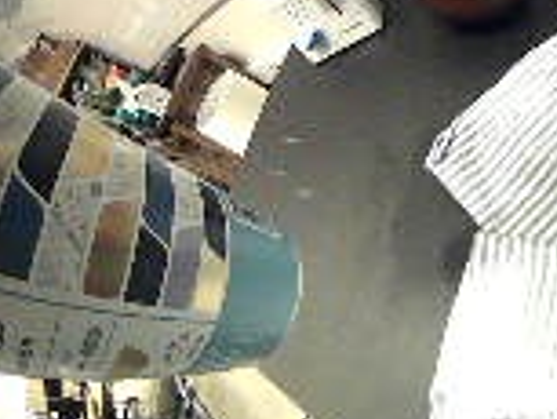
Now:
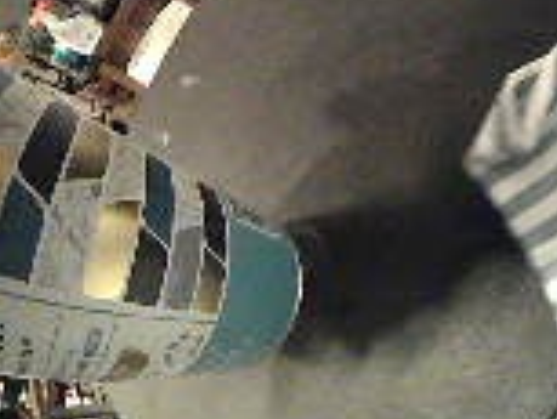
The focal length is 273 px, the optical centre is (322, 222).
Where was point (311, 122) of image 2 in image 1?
[371, 160]
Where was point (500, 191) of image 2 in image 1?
[436, 173]
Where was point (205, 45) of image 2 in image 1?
[294, 119]
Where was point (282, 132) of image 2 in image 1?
[358, 166]
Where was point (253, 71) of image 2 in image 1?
[334, 137]
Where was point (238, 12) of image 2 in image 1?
[313, 99]
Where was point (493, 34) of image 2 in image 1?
[440, 115]
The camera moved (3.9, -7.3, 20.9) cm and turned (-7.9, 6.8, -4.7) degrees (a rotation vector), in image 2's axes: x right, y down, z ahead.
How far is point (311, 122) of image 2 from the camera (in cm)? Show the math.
Same point in image 1: (371, 160)
Lens distortion: small
Without the rotation = (371, 160) rotated by (7.9, -6.8, 4.7) degrees = (346, 123)
Disparity in x = 346 - 311 = 35 px
Pixels from centre = 346 - 322 = 24 px
Depth = (focal length * move right - pixels from centre * move ahead) / disparity = (273 * 3.9 - 24 * 20.9) / 35 = (1064.7 - 501.6) / 35 = 563.1 / 35 = 16.1 cm
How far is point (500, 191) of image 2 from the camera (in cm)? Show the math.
Same point in image 1: (436, 173)
Lens distortion: too large to triangulate
Depth ~ 7.6 cm
